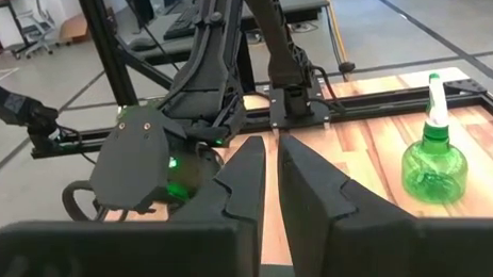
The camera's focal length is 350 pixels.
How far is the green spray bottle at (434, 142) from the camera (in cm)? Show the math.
Physical size ≈ 18.6 cm
Endpoints: (434, 74), (434, 202)
Size in pixels = 202 − 74 = 128 px
Depth = focal length × physical size / size in pixels = 350 × 18.6 / 128 = 50.9 cm
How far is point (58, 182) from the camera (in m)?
2.186
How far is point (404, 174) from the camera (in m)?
0.534
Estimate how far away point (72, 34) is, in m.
5.340
